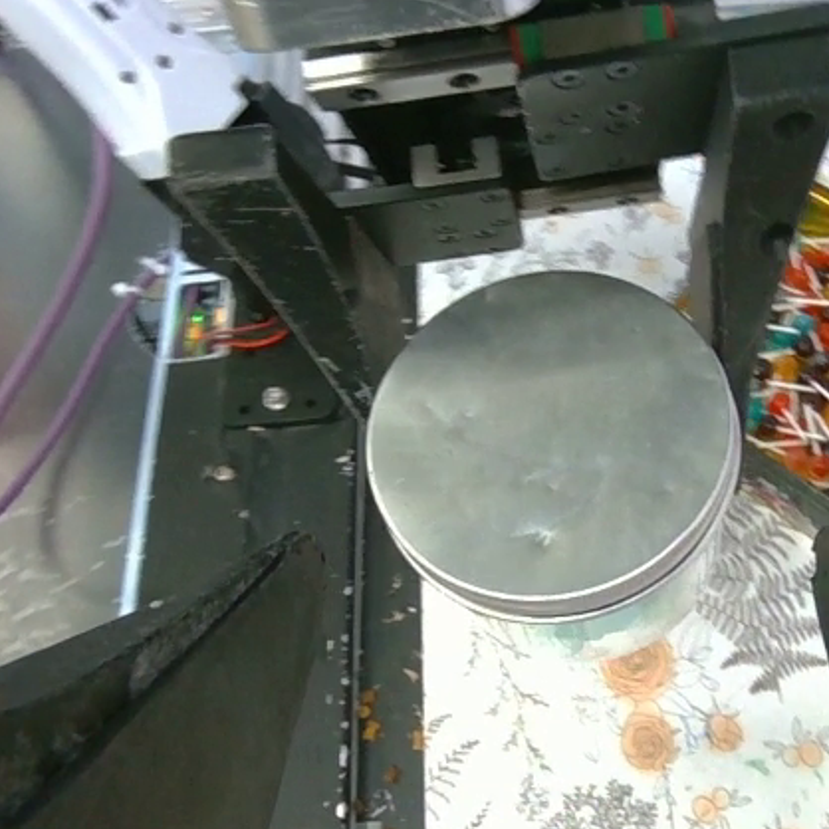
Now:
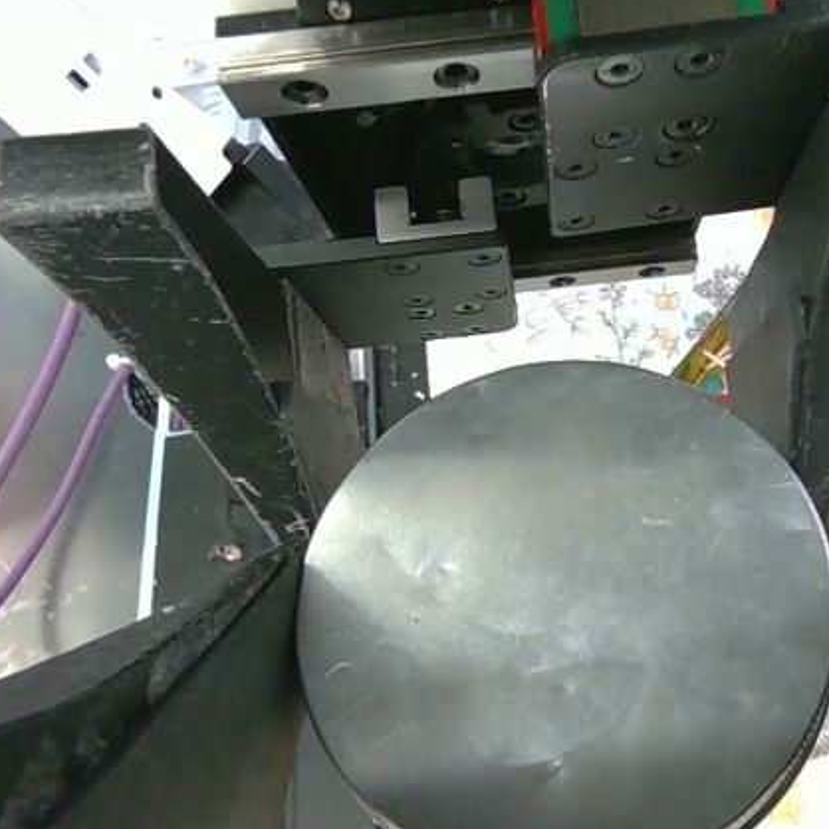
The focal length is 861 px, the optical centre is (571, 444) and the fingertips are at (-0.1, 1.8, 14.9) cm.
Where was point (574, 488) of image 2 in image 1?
[554, 359]
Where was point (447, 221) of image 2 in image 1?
[465, 169]
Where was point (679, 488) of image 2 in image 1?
[627, 356]
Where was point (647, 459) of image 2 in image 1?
[605, 337]
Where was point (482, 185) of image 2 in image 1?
[490, 142]
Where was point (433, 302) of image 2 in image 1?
[458, 229]
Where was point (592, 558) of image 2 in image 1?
[568, 404]
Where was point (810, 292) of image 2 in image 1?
[717, 220]
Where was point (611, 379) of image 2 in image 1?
[581, 283]
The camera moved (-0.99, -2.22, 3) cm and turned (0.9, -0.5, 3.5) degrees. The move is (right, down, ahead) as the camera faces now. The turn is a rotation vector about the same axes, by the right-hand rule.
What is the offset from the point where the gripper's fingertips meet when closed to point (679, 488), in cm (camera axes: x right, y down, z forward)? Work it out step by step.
Match in image 1: (627, 356)
Lens distortion: small
With the camera's turn undone = (627, 356) rotated by (-0.9, 0.5, -3.5) degrees = (629, 366)
Parallax in y = 366 - 488 = -122 px
Pixels from centre = 366 - 444 = -78 px
Depth = (focal length * move down - pixels from centre * move ahead) / parallax = (861 * (-2.22) - (-78) * 3) / (-122) = (-1911.42 - (-234)) / (-122) = -1677.42 / (-122) = 13.7 cm
Right of the camera = (x - centre x) * depth / focal length = (679 - 571) * 13.7 / 861 = 1.7 cm
Down from the camera = (y - centre y) * depth / focal length = (488 - 444) * 13.7 / 861 = 0.7 cm
Offset = (right, down, depth) - fingertips = (1.7, 0.7, 13.7) - (-0.1, 1.8, 14.9) = (1.8, -1.1, -1.2) cm
Between the fingers? maybe
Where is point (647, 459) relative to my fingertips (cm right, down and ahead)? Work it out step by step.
Match in image 1: (605, 337)
Lens distortion: small
With the camera's turn undone = (605, 337) rotated by (-0.9, 0.5, -3.5) degrees = (606, 349)
Parallax in y = 349 - 459 = -110 px
Pixels from centre = 349 - 444 = -95 px
Depth = (focal length * move down - pixels from centre * move ahead) / parallax = (861 * (-2.22) - (-95) * 3) / (-110) = (-1911.42 - (-285)) / (-110) = -1626.42 / (-110) = 14.8 cm
Right of the camera = (x - centre x) * depth / focal length = (647 - 571) * 14.8 / 861 = 1.3 cm
Down from the camera = (y - centre y) * depth / focal length = (459 - 444) * 14.8 / 861 = 0.3 cm
Offset = (right, down, depth) - fingertips = (1.3, 0.3, 14.8) - (-0.1, 1.8, 14.9) = (1.4, -1.5, -0.1) cm
Between the fingers? maybe
